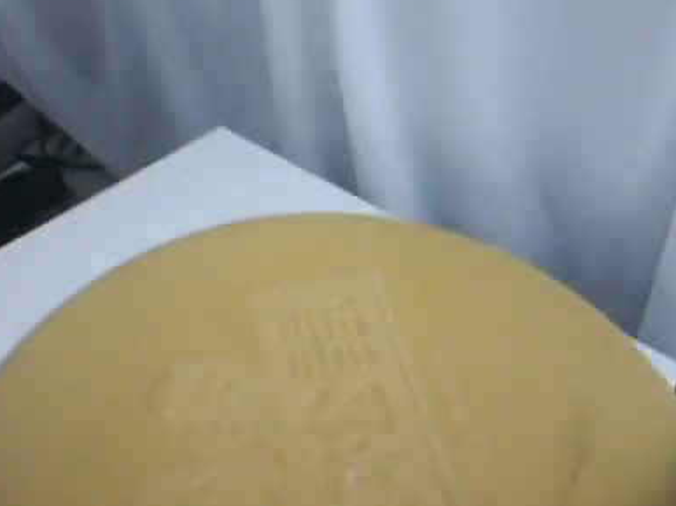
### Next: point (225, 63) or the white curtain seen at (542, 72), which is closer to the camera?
The white curtain seen at (542, 72)

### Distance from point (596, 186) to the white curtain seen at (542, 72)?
11.1 cm

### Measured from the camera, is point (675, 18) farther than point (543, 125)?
No

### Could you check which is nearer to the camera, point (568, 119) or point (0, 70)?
Point (568, 119)

